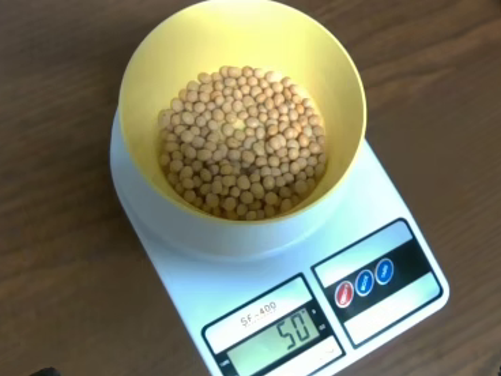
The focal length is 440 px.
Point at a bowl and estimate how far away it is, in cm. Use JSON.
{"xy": [237, 33], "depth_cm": 23.4}
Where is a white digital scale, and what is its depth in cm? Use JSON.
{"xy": [289, 312], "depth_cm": 25.6}
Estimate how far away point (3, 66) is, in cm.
29.0
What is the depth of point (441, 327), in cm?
28.3
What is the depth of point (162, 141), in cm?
23.7
